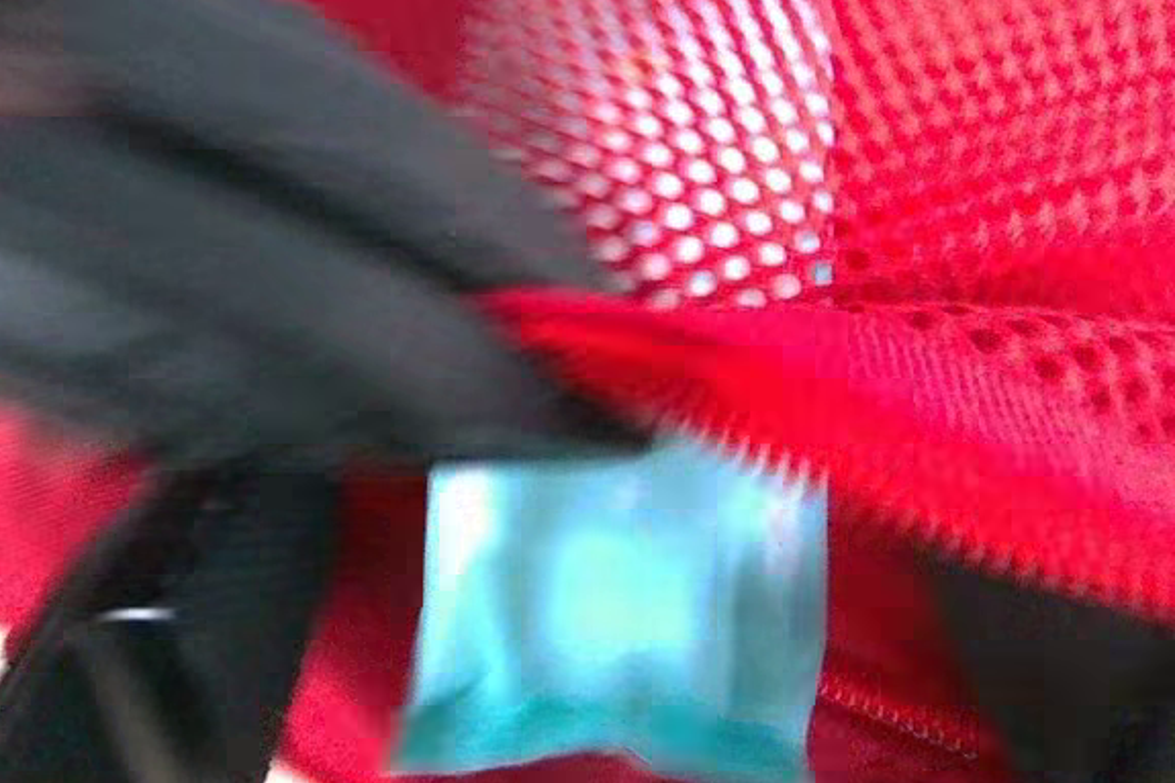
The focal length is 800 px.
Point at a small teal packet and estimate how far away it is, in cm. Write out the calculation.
Location: (614, 612)
Edges: (424, 596), (825, 632)
Apparent size = √((825 − 424)² + (632 − 596)²) = 403 px
Actual size ≈ 4.2 cm
Distance from the camera = focal length × actual size ÷ apparent size = 800 × 4.2 ÷ 403 = 8.3 cm
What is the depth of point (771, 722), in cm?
8.3
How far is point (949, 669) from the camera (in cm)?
7.9
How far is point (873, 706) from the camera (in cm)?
8.3
